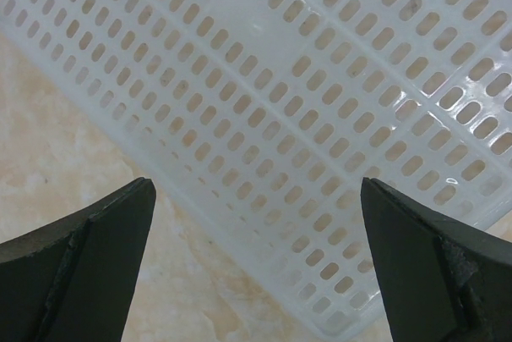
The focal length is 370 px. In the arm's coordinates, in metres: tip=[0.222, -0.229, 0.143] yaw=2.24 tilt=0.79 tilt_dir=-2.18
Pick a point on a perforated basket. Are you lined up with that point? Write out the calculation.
Perforated basket: at (288, 67)
Spot straight below the gripper: (272, 174)
Gap right in the picture ≈ 0.008 m
Gap up in the picture ≈ 0.050 m
Picture right, in the arm's axes = (cos(yaw), sin(yaw)) = (cos(2.24), sin(2.24)) = (-0.620, 0.784)
Picture up, in the arm's axes = (-sin(yaw), cos(yaw)) = (-0.784, -0.620)
Move = gap right × picture right + gap up × picture up = 0.008 × (-0.620, 0.784) + 0.050 × (-0.784, -0.620) = (-0.044, -0.025) m
Target = tip + move = (0.222, -0.229) + (-0.044, -0.025) = (0.178, -0.254) m
Distance to move = √((-0.044)² + (-0.025)²) = 0.051 m
Lined up (within 0.02 m)? 0.051 ≥ 0.02, so no
